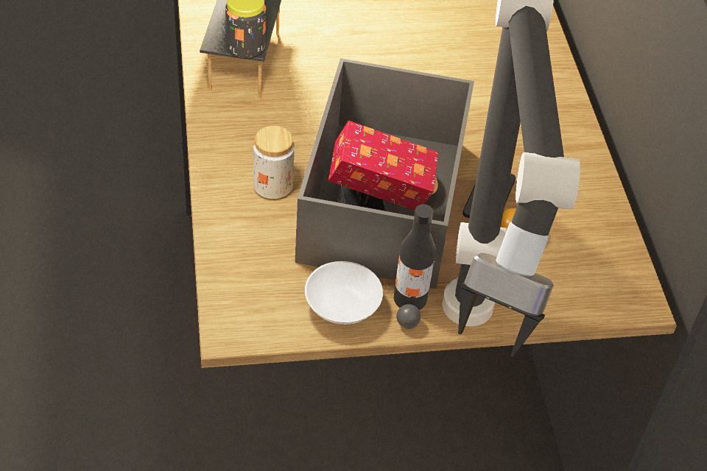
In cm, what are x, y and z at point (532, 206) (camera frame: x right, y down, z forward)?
(24.1, -3.9, 162.8)

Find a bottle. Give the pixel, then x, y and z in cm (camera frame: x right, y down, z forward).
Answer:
(416, 261), at (10.6, 4.4, 202.8)

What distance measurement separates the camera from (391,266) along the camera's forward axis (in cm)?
214.7

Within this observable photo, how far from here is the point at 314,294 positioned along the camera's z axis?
83.40 inches

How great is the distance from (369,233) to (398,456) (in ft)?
3.323

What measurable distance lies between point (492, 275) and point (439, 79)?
72.8 cm

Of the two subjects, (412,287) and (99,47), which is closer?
(412,287)

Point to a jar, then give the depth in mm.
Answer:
(245,27), 2297 mm

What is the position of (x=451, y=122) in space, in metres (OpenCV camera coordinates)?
(0.192, -0.222, 2.370)

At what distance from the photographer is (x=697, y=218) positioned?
2.092 metres

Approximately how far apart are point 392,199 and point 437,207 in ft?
0.646

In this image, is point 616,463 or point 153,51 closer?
point 616,463

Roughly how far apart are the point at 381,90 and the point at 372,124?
0.094 m

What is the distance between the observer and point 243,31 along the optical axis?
2.304 m

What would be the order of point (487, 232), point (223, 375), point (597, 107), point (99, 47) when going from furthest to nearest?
point (99, 47) > point (223, 375) > point (597, 107) > point (487, 232)

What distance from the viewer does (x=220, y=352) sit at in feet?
6.718

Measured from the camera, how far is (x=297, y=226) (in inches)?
83.22

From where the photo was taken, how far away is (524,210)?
1.635 metres

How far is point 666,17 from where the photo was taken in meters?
2.172
